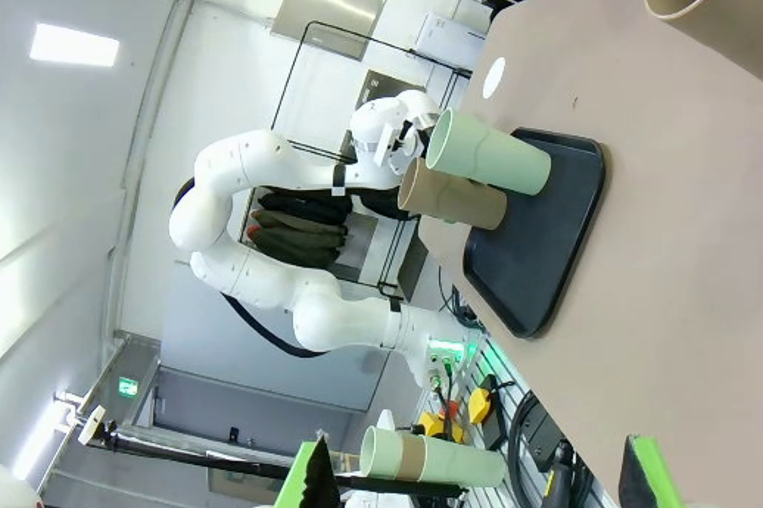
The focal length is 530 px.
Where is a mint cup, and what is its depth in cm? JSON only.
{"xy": [472, 150], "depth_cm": 67.0}
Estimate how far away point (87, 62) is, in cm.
245.7
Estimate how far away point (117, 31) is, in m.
2.717
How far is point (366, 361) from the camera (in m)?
4.633
